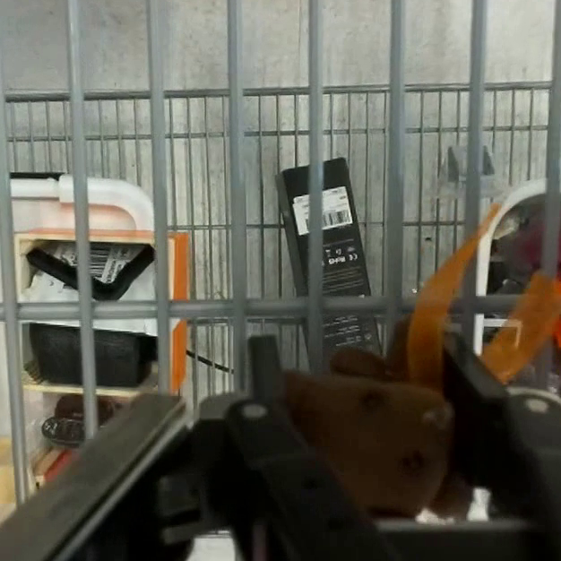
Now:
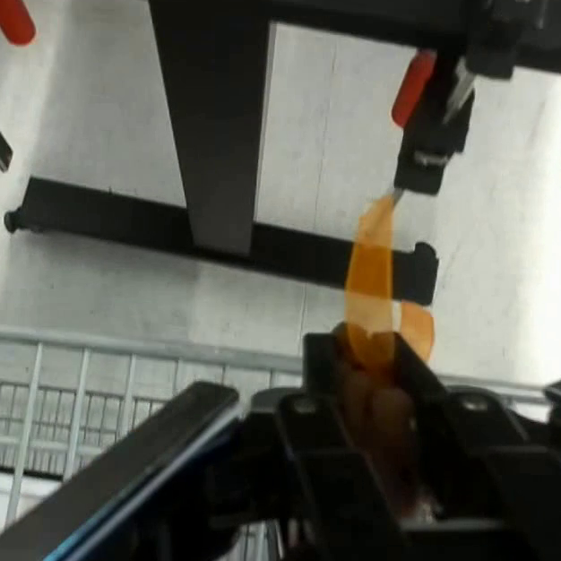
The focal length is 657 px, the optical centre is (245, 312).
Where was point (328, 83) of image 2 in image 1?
out of view
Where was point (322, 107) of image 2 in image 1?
out of view
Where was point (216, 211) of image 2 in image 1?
out of view
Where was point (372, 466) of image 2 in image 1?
on the gripper
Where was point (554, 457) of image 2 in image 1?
on the gripper
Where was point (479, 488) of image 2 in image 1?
on the gripper
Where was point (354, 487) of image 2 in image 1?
on the gripper
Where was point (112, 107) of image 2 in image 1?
out of view
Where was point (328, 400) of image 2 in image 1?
on the gripper
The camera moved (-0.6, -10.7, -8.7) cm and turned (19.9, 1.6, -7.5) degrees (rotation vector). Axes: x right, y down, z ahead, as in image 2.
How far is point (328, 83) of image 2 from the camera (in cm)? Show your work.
In image 1: out of view, so can't triangulate
Depth ~ 103.0 cm
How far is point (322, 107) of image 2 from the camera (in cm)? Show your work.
In image 1: out of view, so can't triangulate
Depth ~ 102.1 cm
